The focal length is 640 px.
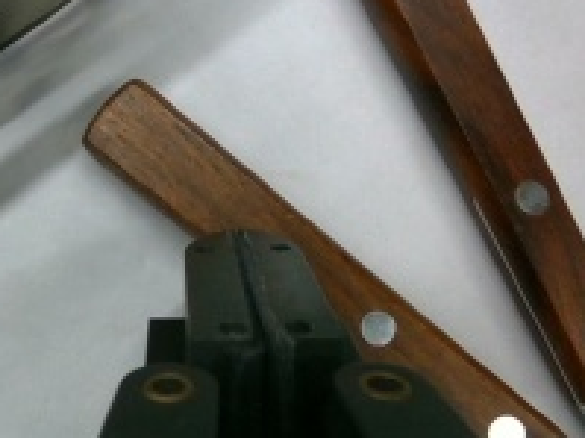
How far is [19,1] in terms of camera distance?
0.11m

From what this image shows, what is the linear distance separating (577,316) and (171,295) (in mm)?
71

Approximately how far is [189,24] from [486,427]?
0.09 meters

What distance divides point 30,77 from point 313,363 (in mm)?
87

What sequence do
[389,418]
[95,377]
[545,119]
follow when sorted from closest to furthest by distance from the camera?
1. [389,418]
2. [95,377]
3. [545,119]

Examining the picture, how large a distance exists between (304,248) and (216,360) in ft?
0.18

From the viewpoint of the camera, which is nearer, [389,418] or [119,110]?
[389,418]

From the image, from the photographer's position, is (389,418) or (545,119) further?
(545,119)

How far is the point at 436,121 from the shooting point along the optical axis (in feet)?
0.42

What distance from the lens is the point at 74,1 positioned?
0.400 feet

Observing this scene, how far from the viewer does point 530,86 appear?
0.14 meters

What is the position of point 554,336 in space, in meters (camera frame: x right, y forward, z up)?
(0.045, 0.121, -0.021)

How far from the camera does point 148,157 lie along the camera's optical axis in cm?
10.9

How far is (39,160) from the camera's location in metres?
0.12

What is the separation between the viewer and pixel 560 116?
13.8 cm

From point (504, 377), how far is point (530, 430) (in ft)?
0.04

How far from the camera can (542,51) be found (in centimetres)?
14.0

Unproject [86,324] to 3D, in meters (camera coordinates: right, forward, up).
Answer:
(-0.037, 0.111, -0.019)

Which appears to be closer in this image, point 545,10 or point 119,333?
point 119,333

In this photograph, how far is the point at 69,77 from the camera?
0.389 feet

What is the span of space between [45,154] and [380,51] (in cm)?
6.9

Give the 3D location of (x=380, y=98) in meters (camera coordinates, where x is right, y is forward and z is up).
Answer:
(0.016, 0.131, 0.024)

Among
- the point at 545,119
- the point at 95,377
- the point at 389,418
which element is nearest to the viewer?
the point at 389,418
